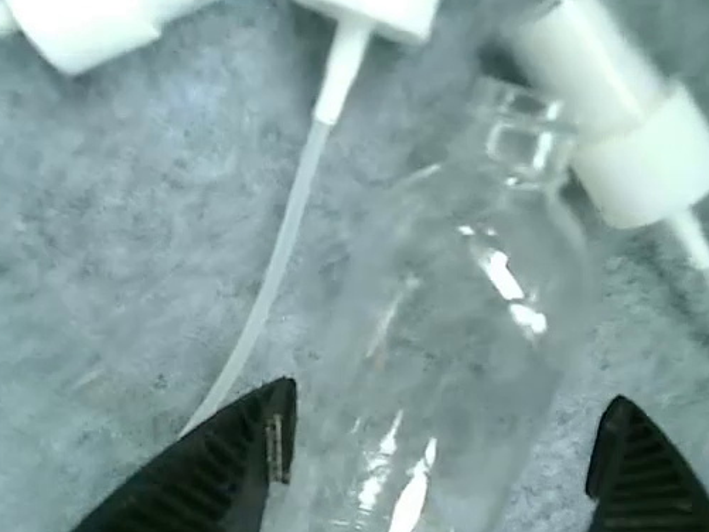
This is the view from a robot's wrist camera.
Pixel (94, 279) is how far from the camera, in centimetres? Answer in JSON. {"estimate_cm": 13.4}
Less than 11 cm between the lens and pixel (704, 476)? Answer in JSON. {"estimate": false}
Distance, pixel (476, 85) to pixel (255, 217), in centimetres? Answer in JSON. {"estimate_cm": 5.1}
